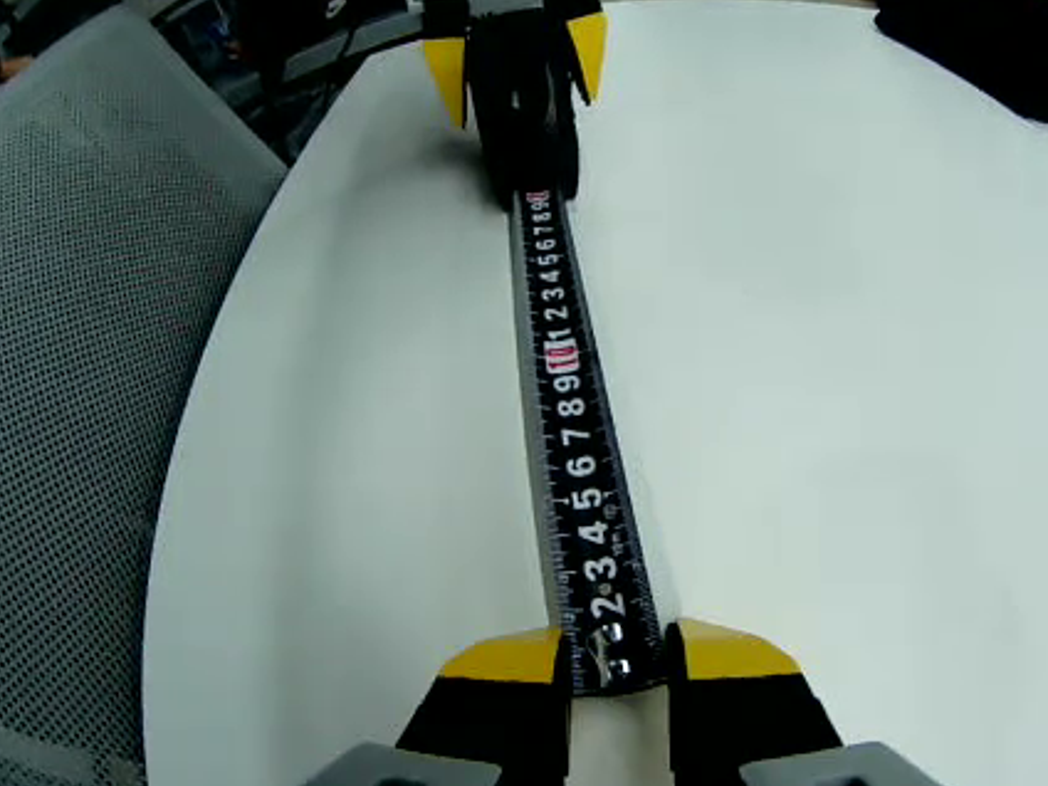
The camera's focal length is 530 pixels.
Input: What gripper opening do I need for the black tape measure?
Output: Best guess: 0.024 metres.
